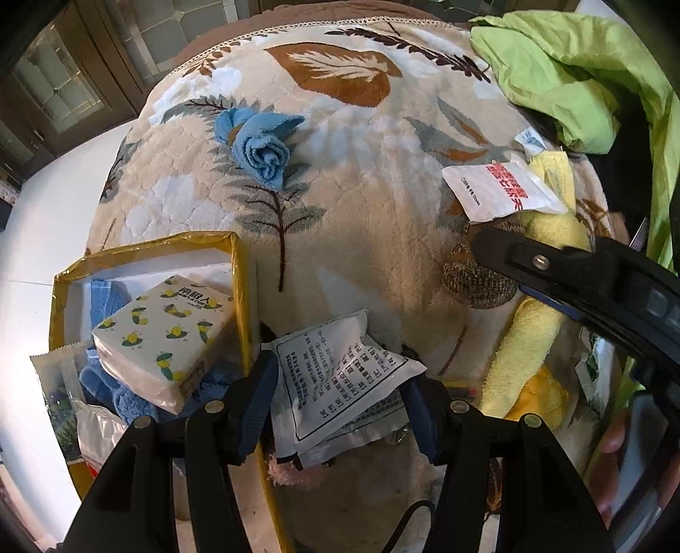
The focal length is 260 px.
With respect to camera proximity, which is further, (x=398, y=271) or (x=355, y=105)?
(x=355, y=105)

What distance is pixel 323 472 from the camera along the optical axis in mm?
110

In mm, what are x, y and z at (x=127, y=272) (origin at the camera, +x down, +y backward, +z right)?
(-11, -140, -147)

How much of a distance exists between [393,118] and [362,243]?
4.72 inches

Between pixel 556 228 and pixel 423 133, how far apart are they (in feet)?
0.427

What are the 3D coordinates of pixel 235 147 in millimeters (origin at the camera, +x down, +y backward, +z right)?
(-95, -149, -69)

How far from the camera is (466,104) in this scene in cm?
20.2

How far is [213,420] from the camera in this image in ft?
0.220

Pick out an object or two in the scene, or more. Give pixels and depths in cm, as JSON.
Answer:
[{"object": "printed white sachet", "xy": [340, 383], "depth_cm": 10.9}, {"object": "yellow box", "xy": [238, 271], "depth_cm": 11.6}]

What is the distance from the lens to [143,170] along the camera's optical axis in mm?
172

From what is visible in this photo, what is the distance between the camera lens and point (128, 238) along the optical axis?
159 mm

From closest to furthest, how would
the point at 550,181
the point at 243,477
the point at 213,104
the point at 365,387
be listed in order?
the point at 365,387, the point at 243,477, the point at 550,181, the point at 213,104

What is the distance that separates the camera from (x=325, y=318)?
15.5 centimetres

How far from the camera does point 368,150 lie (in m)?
0.175

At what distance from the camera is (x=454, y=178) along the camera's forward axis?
0.552 feet

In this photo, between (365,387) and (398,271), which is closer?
(365,387)

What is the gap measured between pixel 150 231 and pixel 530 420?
24.5 centimetres

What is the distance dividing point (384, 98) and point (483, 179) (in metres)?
0.113
